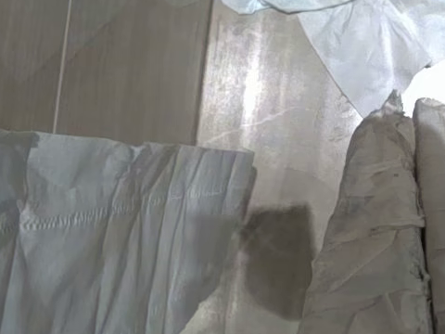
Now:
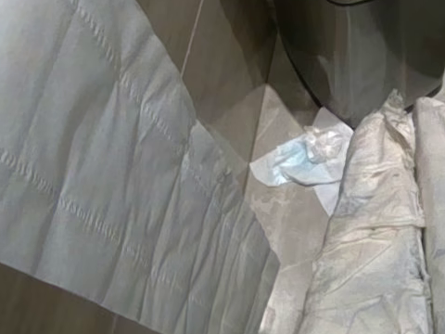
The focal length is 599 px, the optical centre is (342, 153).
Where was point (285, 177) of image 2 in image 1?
[260, 2]
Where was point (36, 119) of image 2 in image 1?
out of view
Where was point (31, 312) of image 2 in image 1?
out of view
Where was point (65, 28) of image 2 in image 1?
out of view
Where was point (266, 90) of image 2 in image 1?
out of view
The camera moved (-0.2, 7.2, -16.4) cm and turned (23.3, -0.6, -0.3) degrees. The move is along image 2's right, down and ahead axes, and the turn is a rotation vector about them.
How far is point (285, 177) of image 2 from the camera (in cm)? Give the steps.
Same point in image 1: (260, 2)
Lens distortion: small
Without the rotation = (260, 2) rotated by (-23.3, 0.6, 0.3) degrees = (268, 249)
Parallax in y = 249 - 177 = 72 px
Pixels from centre = 249 - 153 = 96 px
Depth = (focal length · move down - pixels from centre · move ahead) / parallax = (599 · 7.2 - 96 · (-16.4)) / 72 = (4312.8 - (-1574.4)) / 72 = 5887.2 / 72 = 81.8 cm
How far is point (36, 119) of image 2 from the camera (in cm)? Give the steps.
Same point in image 1: out of view, so can't triangulate
Estimated depth ≈ 17.5 cm
